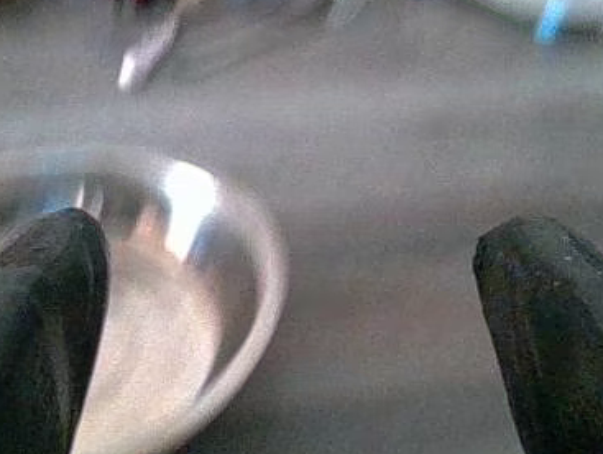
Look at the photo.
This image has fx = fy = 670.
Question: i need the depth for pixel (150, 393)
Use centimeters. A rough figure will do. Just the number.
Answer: 18

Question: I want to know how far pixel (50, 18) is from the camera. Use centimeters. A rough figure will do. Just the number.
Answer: 45

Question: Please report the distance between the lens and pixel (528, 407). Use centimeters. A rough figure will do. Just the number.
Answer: 9

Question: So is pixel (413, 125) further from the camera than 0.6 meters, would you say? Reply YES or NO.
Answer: NO

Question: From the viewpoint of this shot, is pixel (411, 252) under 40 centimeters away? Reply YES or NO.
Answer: YES

